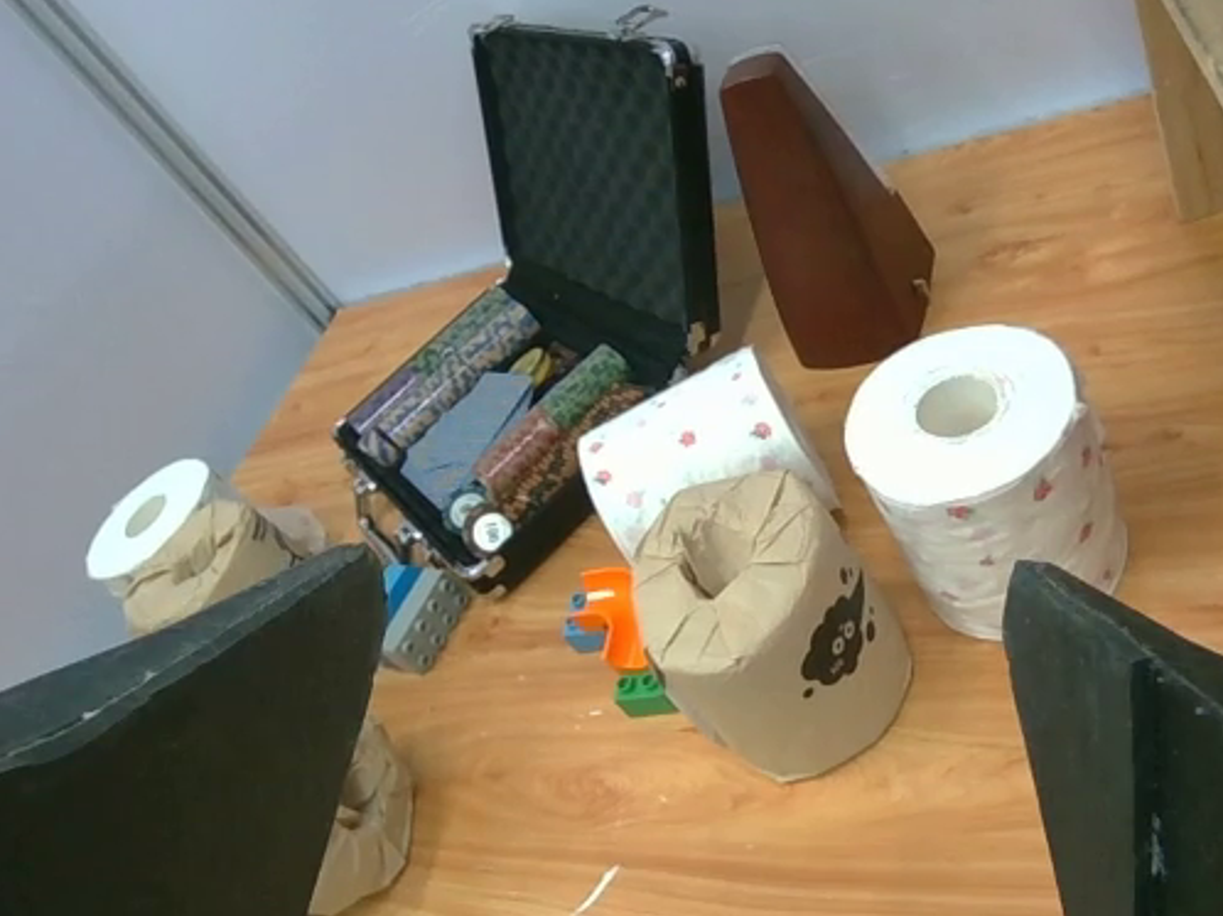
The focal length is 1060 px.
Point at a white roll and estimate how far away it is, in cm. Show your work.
Position in the image: (968, 430)
Opposite edges: (891, 530), (1098, 422)
Span in the image = sqrt((1098 - 891)^2 + (530 - 422)^2) = 233 px
Physical span: about 10.1 cm
Depth = focal length * physical span / span in the image = 1060 * 10.1 / 233 = 45.9 cm
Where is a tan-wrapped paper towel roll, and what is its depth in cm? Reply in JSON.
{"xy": [767, 622], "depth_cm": 44.7}
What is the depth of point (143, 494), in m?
0.80
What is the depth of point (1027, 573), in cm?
13.8
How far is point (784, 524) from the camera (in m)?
0.47
